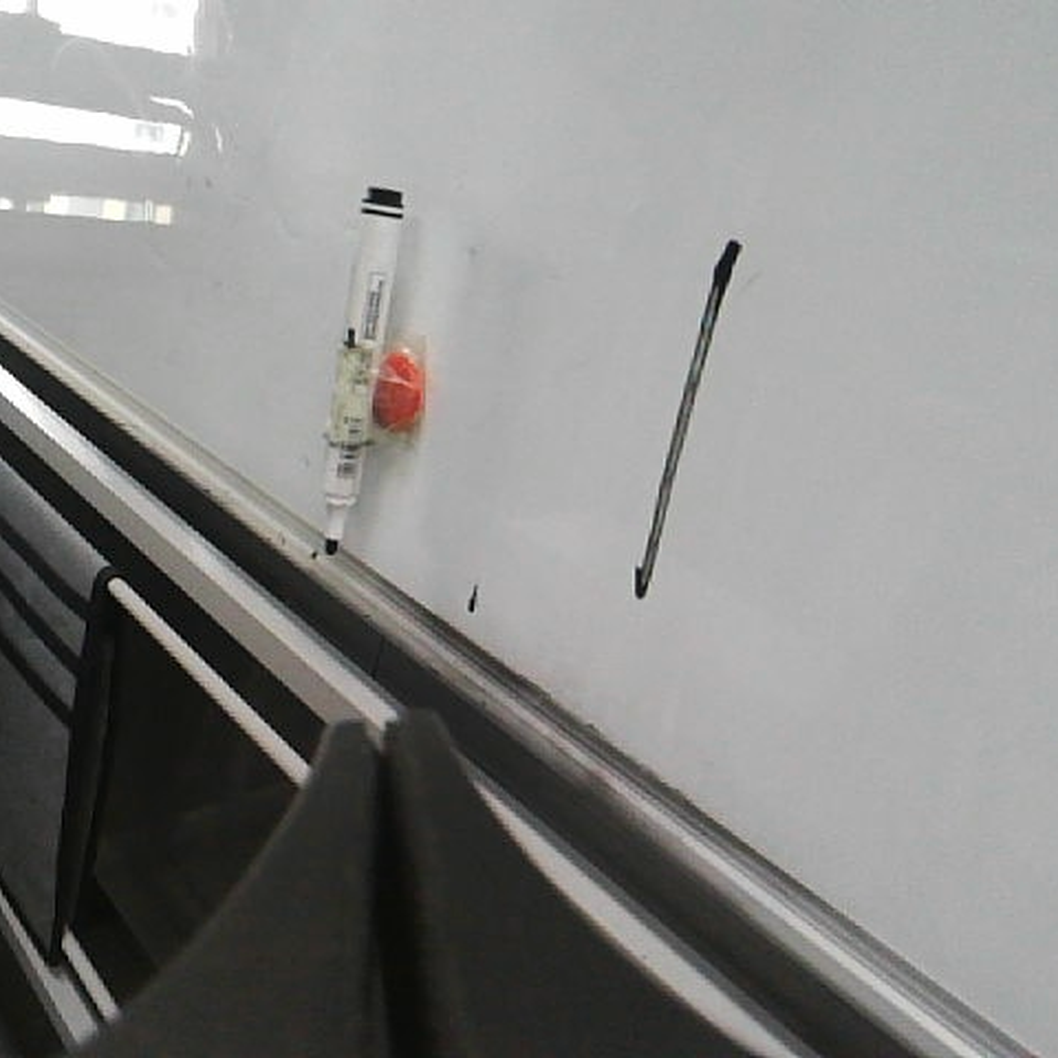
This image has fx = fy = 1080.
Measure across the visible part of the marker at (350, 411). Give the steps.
Real size ≈ 14.1 cm
Edge pixels: (329, 554), (385, 190)
Size in pixels = √((385 − 329)² + (554 − 190)²) = 368 px
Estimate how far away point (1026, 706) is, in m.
0.245
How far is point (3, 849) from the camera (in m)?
0.756
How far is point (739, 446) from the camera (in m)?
0.295
